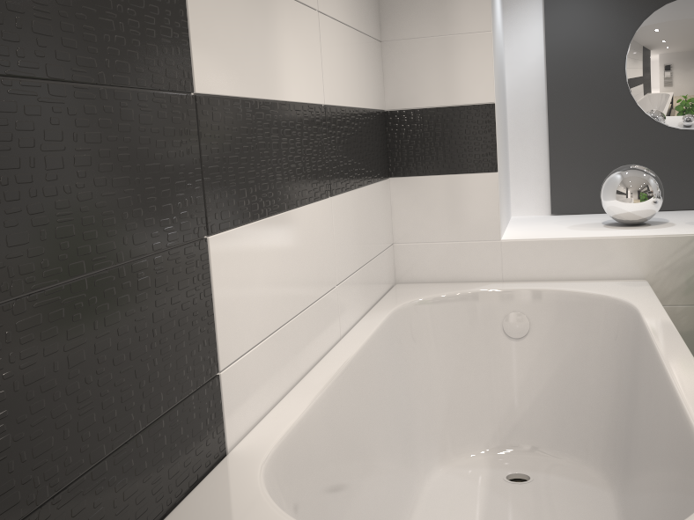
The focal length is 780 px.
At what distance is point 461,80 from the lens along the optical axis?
3120mm

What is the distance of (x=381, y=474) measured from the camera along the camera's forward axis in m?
2.40

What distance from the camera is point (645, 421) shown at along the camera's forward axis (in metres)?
2.23

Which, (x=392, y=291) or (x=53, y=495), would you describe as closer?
(x=53, y=495)

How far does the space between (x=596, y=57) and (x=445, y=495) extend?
2234 mm

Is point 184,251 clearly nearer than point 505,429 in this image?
Yes

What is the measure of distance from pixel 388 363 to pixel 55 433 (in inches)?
66.0

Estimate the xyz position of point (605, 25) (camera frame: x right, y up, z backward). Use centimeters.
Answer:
(125, 113, -370)

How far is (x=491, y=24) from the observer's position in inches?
120

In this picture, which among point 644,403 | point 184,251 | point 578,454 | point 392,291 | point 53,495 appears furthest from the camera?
point 392,291

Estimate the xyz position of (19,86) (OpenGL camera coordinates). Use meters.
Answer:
(-0.43, 0.23, -1.02)

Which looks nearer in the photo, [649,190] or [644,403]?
[644,403]

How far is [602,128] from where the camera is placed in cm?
378

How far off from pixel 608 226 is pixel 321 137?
1.62 m

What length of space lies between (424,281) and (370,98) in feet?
2.68

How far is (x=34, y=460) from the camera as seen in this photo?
1038mm

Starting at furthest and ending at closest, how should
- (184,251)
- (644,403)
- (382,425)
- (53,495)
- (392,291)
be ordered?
(392,291), (382,425), (644,403), (184,251), (53,495)

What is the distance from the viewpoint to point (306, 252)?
2.16 m

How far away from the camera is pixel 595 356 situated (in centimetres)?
288

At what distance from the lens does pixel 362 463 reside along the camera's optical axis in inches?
87.5

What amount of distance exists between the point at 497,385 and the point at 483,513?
1.99 feet

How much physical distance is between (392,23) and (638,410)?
1.77 metres

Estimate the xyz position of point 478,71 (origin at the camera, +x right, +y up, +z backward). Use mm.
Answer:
(528, 755, -3096)
